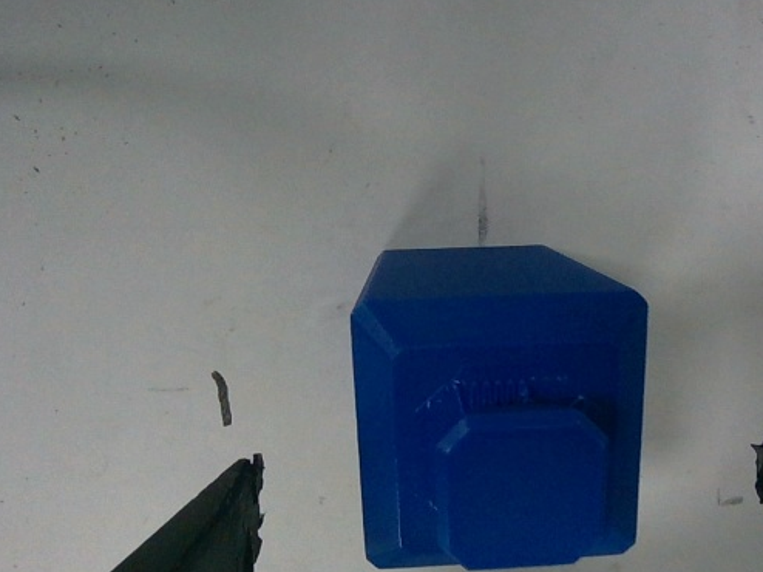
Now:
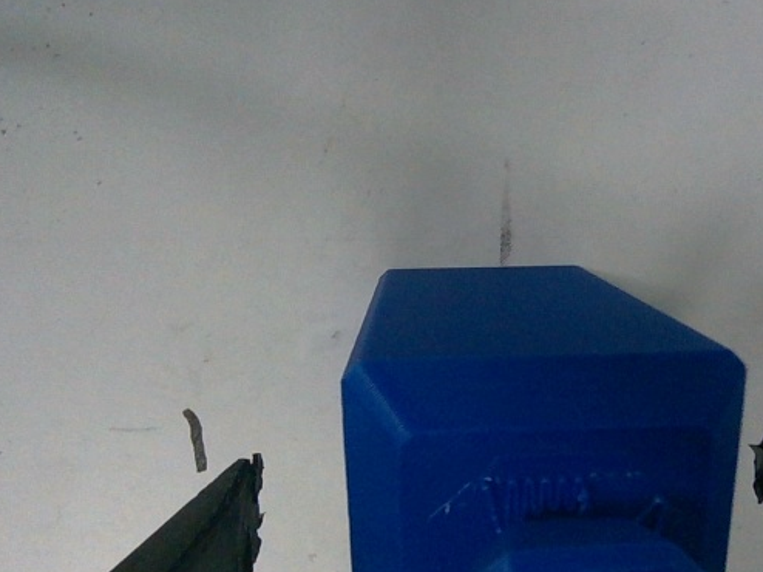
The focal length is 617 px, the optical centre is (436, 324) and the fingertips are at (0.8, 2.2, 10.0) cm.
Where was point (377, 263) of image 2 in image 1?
[374, 245]
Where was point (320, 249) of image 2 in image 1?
[326, 234]
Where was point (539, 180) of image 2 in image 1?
[510, 173]
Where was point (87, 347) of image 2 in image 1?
[130, 319]
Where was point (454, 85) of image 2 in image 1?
[437, 95]
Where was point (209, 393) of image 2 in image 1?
[233, 357]
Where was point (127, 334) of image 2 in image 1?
[164, 308]
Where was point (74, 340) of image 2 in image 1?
[119, 314]
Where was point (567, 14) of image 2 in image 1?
[529, 34]
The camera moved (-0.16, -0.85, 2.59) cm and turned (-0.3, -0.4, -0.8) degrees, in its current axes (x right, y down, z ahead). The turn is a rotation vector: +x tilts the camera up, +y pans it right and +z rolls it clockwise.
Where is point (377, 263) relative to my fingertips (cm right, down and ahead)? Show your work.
Same point in image 1: (374, 245)
Lens distortion: small
With the camera's turn undone = (374, 245) rotated by (0.3, 0.4, 0.8) degrees = (379, 241)
Shift in y = 241 - 263 = -22 px
Pixels from centre = 241 - 324 = -83 px
Depth = (focal length * move down - pixels from centre * move ahead) / shift = (617 * (-0.85) - (-83) * 2.59) / (-22) = (-524.45 - (-214.97)) / (-22) = -309.48 / (-22) = 14.1 cm
Right of the camera = (x - centre x) * depth / focal length = (377 - 436) * 14.1 / 617 = -1.3 cm
Down from the camera = (y - centre y) * depth / focal length = (263 - 324) * 14.1 / 617 = -1.4 cm
Offset = (right, down, depth) - fingertips = (-1.3, -1.4, 14.1) - (0.8, 2.2, 10.0) = (-2.1, -3.6, 4.1) cm
Would closing now pinch that exact spot? no
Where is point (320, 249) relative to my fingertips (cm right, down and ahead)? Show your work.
Same point in image 1: (326, 234)
Lens distortion: small
With the camera's turn undone = (326, 234) rotated by (0.3, 0.4, 0.8) degrees = (332, 229)
Shift in y = 229 - 249 = -20 px
Pixels from centre = 229 - 324 = -95 px
Depth = (focal length * move down - pixels from centre * move ahead) / shift = (617 * (-0.85) - (-95) * 2.59) / (-20) = (-524.45 - (-246.05)) / (-20) = -278.4 / (-20) = 13.9 cm
Right of the camera = (x - centre x) * depth / focal length = (320 - 436) * 13.9 / 617 = -2.6 cm
Down from the camera = (y - centre y) * depth / focal length = (249 - 324) * 13.9 / 617 = -1.7 cm
Offset = (right, down, depth) - fingertips = (-2.6, -1.7, 13.9) - (0.8, 2.2, 10.0) = (-3.4, -3.9, 3.9) cm
Would closing now pinch that exact spot? no
